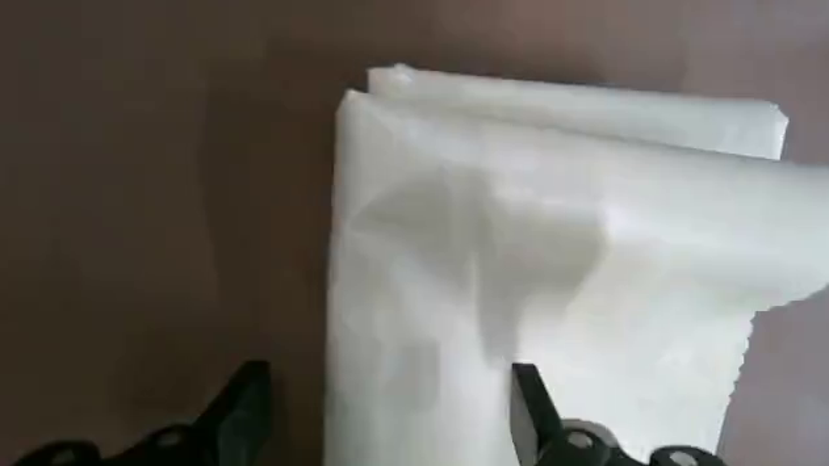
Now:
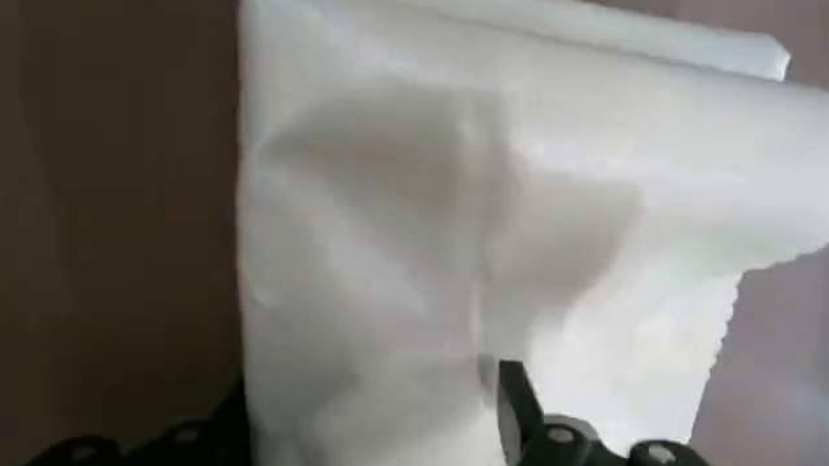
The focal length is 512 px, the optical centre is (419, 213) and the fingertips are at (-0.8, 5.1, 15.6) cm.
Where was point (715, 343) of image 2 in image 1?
[733, 371]
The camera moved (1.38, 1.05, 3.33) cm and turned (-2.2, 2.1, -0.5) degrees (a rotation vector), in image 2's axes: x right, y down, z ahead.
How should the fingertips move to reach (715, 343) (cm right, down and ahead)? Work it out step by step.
Same point in image 1: (733, 371)
Lens distortion: small, but the shift is too small to rely on once the turn is undone
Depth by eye ~ 19.1 cm
Right of the camera ~ 11.2 cm
Down from the camera ~ 4.9 cm
From the fingertips = (right, down, depth) - fingertips = (11.2, 4.9, 19.1) - (-0.8, 5.1, 15.6) = (12.0, -0.2, 3.5) cm
If I closed now, would that point be between the fingertips? no
